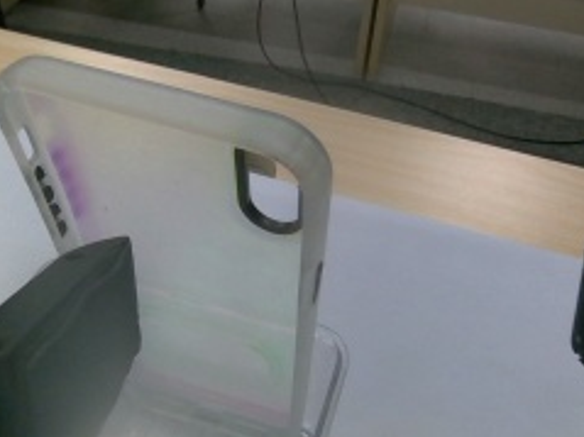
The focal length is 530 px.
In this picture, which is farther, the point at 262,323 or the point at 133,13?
the point at 133,13

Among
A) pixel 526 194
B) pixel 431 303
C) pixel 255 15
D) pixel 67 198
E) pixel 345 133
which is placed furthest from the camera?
pixel 255 15

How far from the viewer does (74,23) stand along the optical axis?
5.623 feet

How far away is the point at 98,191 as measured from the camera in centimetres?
13.4

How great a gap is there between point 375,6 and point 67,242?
4.493ft

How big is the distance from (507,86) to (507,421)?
1.475 m

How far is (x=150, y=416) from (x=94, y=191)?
0.370ft

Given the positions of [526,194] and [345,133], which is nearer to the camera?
[526,194]

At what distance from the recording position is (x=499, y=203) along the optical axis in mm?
326

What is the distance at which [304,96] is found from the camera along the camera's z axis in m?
1.501

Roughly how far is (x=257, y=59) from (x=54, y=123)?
5.102 ft

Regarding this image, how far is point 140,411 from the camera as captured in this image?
0.210 m

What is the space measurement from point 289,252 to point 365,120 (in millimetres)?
263

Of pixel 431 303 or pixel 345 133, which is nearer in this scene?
pixel 431 303

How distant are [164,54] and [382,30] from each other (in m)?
0.651

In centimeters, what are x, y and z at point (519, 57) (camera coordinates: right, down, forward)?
(68.3, -48.4, 157.4)

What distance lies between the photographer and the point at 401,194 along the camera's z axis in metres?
0.329

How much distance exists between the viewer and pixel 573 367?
22.8cm

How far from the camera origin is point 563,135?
1.429 m

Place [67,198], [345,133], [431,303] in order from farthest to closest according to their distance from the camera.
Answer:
[345,133] > [431,303] > [67,198]

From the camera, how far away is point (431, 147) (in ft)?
1.178

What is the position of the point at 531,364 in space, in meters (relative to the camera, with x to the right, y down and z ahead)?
(0.106, 0.065, 0.229)

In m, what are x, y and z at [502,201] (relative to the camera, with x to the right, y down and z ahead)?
(0.132, -0.011, 0.327)
